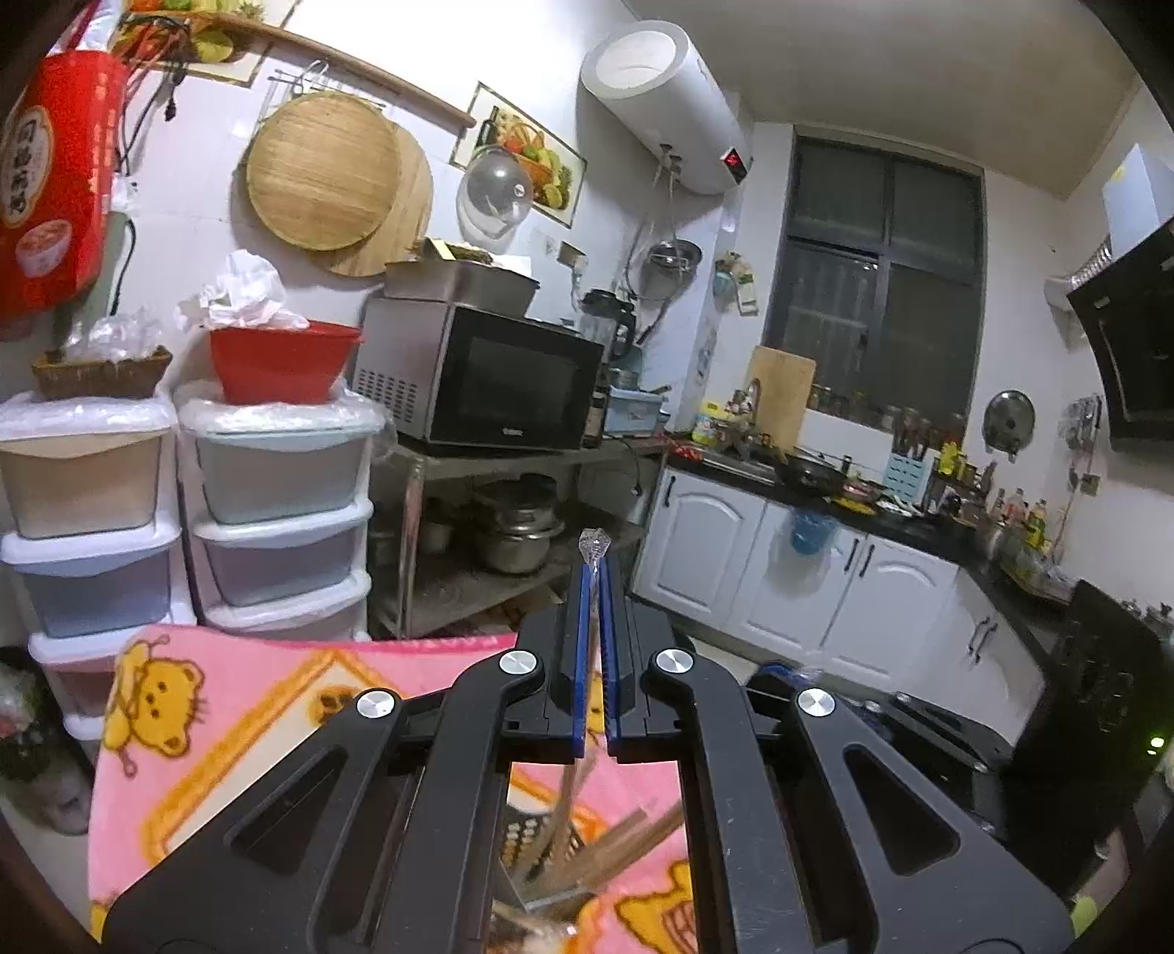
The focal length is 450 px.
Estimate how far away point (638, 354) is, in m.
1.696
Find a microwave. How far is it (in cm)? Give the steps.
Pixel: (462, 376)
Endpoints: (456, 447), (488, 312)
Size in pixels = √((488 − 456)² + (447 − 312)²) = 139 px
Actual size ≈ 25.9 cm
Depth = focal length × actual size ÷ size in pixels = 450 × 25.9 ÷ 139 = 83.8 cm
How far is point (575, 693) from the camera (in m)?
0.071
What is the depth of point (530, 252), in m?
1.331
